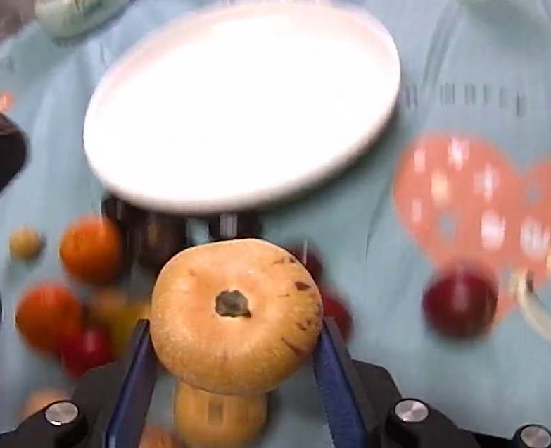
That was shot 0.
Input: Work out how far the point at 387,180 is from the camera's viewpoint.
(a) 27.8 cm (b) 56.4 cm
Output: a
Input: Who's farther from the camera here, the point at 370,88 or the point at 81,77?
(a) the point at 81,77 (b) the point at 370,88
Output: a
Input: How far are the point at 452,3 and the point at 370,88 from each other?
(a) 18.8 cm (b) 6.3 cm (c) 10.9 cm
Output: a
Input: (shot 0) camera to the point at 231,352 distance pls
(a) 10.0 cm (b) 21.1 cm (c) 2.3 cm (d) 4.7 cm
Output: a
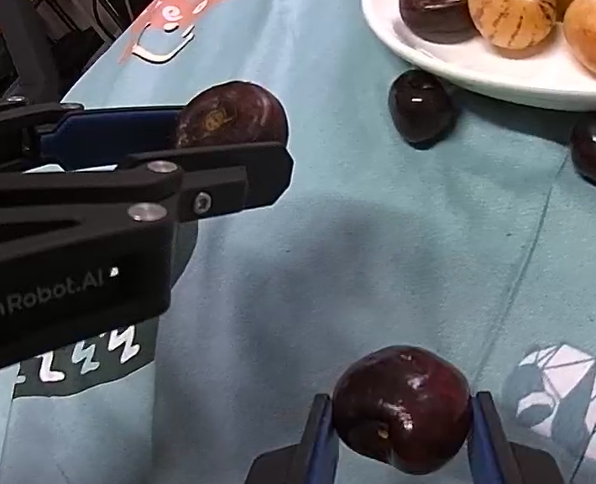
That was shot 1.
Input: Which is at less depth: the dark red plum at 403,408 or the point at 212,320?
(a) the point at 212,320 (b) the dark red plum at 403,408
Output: b
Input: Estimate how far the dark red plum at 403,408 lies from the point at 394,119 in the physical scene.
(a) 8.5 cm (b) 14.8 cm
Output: b
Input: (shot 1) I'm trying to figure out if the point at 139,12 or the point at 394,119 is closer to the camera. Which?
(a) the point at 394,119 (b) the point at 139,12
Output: a
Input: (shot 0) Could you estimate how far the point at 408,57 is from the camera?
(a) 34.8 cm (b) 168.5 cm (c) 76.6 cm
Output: a
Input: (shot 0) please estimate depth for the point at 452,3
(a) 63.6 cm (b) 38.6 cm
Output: b
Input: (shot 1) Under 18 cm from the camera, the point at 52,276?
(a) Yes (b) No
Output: a
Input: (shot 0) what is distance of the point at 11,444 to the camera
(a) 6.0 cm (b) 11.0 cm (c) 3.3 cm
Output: a
